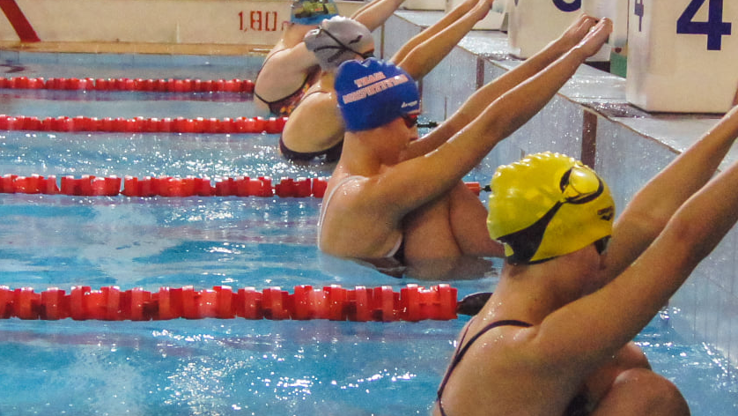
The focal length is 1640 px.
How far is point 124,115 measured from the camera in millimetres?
8221

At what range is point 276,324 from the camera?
4188mm

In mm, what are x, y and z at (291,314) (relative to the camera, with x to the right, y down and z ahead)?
(-201, 273, 4228)

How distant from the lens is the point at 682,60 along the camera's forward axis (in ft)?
15.7

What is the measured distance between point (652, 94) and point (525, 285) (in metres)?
2.03

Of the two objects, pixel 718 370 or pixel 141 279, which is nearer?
pixel 718 370

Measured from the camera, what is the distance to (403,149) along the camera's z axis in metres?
4.42

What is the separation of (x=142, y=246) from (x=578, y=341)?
2.50 meters

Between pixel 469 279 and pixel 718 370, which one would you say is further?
pixel 469 279

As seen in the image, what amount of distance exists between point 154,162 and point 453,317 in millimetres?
2733

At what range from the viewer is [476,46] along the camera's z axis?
22.8 feet

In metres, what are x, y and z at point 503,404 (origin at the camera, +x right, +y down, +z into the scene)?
(0.24, 0.35, 2.95)

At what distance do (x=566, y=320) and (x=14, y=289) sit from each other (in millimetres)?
1941

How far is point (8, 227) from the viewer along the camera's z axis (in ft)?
17.5

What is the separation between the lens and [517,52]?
6358 mm

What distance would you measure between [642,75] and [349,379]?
1644 mm

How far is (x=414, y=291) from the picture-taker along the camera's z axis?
4.25 m

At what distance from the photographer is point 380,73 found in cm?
427

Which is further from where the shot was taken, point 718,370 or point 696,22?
point 696,22

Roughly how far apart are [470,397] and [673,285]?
0.43 m

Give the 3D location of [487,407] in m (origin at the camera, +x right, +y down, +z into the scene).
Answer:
(0.21, 0.36, 2.97)
